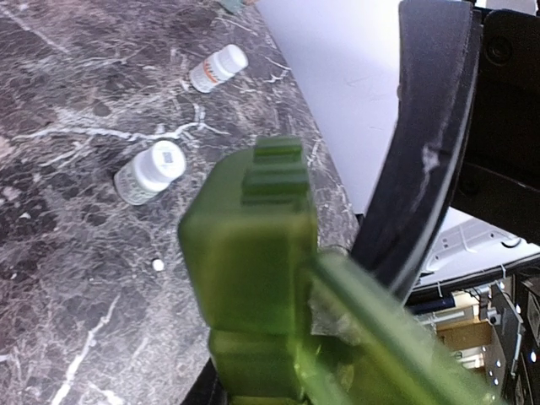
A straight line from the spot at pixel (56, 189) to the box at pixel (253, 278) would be 0.167m long.
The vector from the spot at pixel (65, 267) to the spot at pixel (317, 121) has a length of 0.642m.
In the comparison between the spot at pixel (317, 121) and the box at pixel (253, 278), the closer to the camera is the box at pixel (253, 278).
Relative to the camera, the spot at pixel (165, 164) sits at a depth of 0.169m.
